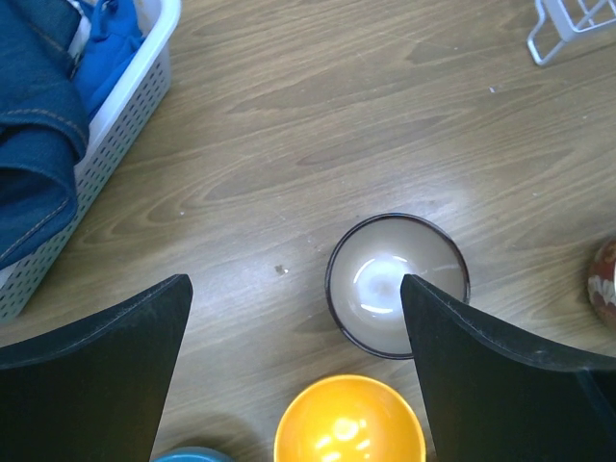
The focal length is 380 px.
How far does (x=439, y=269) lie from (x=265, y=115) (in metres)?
0.221

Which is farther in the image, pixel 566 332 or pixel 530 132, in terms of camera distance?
pixel 530 132

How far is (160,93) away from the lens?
352 mm

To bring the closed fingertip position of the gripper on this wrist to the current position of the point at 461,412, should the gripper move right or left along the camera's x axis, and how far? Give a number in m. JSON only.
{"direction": "right", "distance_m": 0.044}

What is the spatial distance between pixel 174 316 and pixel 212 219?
235 mm

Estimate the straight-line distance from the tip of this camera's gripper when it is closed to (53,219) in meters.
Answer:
0.178

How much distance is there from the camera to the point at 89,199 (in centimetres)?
34.0

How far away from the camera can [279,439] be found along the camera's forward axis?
10.93 inches

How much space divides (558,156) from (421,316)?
13.31 inches

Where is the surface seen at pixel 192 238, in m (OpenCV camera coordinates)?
(-0.111, 0.002, 0.356)

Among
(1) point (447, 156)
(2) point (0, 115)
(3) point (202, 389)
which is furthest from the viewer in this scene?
(1) point (447, 156)

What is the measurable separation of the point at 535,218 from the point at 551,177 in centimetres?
4.5

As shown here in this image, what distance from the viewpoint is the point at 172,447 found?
329 millimetres

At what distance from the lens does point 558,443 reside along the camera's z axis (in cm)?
6.0

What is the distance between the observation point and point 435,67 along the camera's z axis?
383 mm

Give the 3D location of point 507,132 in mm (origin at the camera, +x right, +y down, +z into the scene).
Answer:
(197, -103, 373)

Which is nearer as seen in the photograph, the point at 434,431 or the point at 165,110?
the point at 434,431

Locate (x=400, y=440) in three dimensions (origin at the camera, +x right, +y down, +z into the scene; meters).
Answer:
(0.071, 0.162, 0.295)

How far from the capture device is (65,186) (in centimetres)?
21.8

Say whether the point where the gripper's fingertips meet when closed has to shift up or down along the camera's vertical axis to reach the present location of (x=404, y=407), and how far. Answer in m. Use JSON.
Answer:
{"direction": "down", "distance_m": 0.110}

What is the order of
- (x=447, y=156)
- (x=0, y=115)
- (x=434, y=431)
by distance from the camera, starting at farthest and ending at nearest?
(x=447, y=156) → (x=0, y=115) → (x=434, y=431)

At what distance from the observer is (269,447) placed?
0.330 meters

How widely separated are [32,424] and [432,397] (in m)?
0.101

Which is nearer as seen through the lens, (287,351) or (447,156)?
(287,351)

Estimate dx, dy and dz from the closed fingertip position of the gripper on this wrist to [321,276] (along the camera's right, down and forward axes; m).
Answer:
(0.017, 0.019, 0.202)

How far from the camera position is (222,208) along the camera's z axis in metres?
0.360

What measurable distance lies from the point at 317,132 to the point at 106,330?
313mm
